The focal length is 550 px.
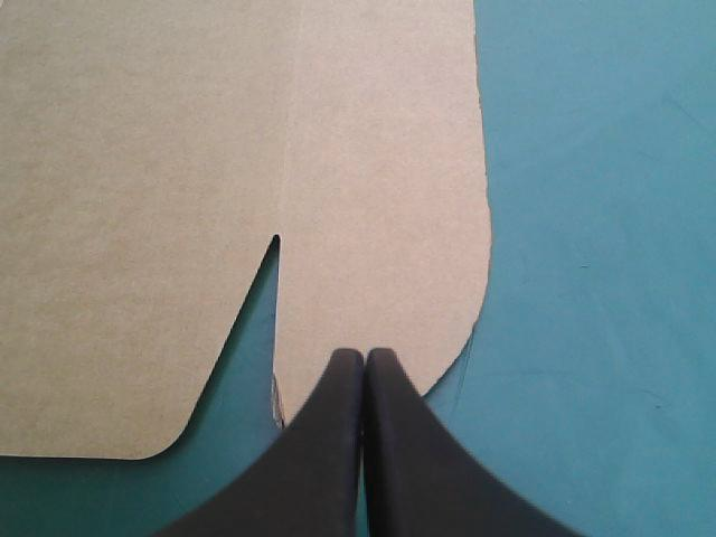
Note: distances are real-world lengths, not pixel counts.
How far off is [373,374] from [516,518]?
4.4 centimetres

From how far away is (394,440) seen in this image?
0.270ft

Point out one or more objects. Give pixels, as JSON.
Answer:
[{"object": "lid", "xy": [380, 169]}]

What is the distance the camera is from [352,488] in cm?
7.1

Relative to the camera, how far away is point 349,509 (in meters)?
0.064

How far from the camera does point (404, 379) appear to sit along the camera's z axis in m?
0.102

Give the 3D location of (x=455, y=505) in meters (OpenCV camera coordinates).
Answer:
(0.012, 0.031, 0.066)

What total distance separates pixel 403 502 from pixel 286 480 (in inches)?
0.60

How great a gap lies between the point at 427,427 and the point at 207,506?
0.036m

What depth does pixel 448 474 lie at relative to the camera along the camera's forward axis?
7.3 centimetres

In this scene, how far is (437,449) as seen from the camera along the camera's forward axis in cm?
8.0

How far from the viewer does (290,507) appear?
6.4cm

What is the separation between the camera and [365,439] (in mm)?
100

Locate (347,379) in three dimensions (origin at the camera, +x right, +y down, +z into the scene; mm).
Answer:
(-2, 25, 101)
